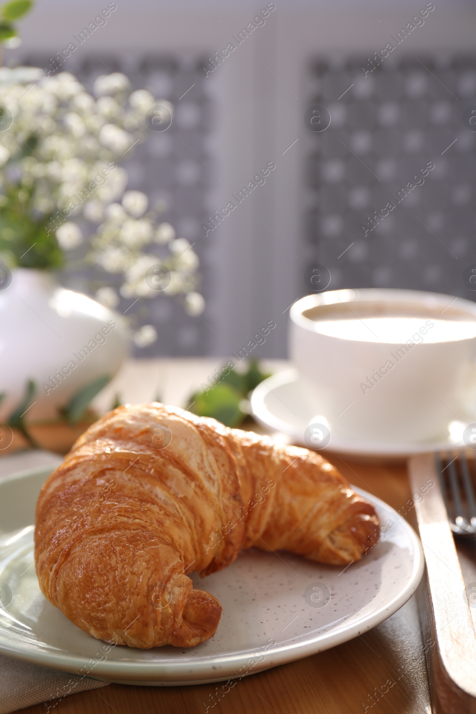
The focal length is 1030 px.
The camera's distance to the white saucer at x=300, y=412 comes out to 588 millimetres.
The depth at the croissant is 405 millimetres.
Point x=0, y=211 lies at roughly 589 millimetres from the camera.
Measured from the camera, point x=193, y=489 is 412 millimetres away.
Out of point x=78, y=323 and point x=214, y=521, closest to the camera is point x=214, y=521.
